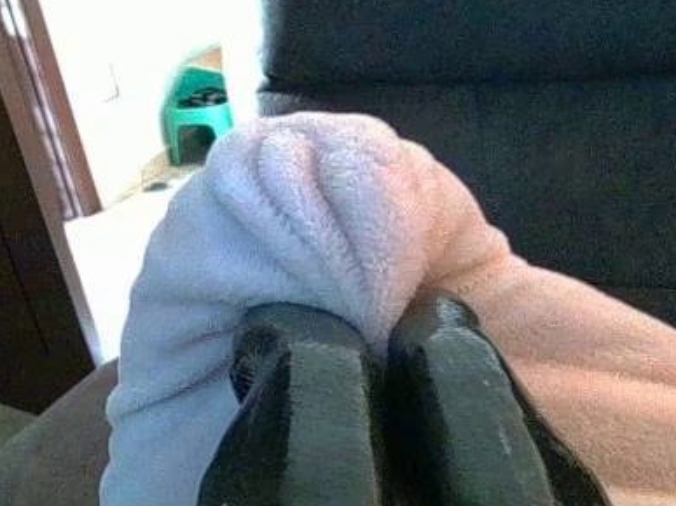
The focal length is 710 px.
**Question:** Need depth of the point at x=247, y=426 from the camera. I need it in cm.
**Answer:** About 6.6 cm from the camera.

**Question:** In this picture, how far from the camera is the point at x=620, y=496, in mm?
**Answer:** 100 mm from the camera.

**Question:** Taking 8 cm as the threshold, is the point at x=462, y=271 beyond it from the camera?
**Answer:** Yes

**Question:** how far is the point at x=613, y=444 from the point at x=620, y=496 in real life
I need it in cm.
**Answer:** Around 0.9 cm.

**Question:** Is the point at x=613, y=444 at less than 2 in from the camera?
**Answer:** No

